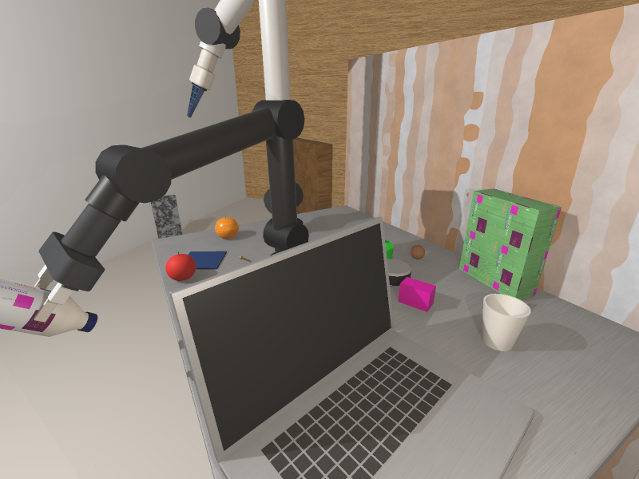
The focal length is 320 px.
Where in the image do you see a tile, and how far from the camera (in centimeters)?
(208,259), 88.8 centimeters

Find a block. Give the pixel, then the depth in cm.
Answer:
(417,294), 66.9 cm

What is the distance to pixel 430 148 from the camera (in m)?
0.939

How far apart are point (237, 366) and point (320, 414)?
0.140 m

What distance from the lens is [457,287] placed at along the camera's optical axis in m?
0.760

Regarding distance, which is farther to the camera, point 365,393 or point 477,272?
point 477,272

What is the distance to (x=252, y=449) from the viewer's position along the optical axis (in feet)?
1.286

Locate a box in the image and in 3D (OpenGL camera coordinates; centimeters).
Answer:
(508, 241), at (40.6, -0.4, -69.2)

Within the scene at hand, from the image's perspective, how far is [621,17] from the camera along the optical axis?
54.5 centimetres

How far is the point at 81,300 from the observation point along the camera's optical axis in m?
2.280

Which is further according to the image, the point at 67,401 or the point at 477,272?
the point at 67,401

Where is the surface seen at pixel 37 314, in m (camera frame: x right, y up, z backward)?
(-0.378, -0.101, -0.433)

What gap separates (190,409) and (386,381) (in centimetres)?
131.6

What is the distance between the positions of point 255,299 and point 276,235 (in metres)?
0.388

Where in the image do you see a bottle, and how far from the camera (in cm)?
(29, 304), 43.0 cm

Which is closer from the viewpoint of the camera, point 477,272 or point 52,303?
point 52,303

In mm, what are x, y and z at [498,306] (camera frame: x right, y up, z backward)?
(327, -122, -590)

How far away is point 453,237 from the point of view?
932mm

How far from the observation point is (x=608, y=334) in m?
0.601

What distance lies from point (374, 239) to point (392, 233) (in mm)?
560

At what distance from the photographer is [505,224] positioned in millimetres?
693
